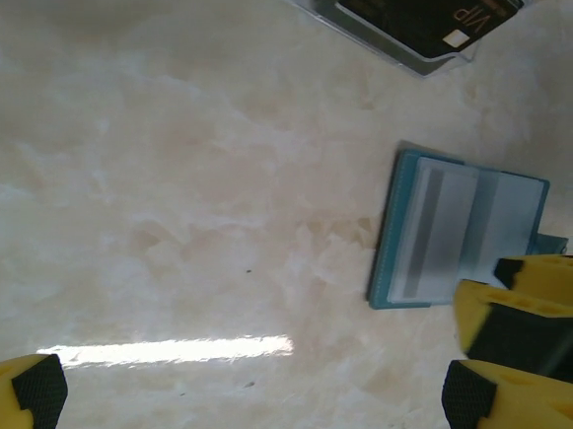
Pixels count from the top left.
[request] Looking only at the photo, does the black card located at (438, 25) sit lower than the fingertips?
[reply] No.
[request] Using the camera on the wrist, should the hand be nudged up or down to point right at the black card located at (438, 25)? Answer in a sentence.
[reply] In the camera picture, the jaws need to travel toward the black card located at (438, 25) by going up.
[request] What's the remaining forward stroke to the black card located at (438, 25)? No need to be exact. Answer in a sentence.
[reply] Moving straight along its axis, the tool tip reaches the level of the black card located at (438, 25) after 6 in.
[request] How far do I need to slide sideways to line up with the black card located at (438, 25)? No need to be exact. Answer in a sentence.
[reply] To be in line with the black card located at (438, 25), the fingertips should slide 4 in right.
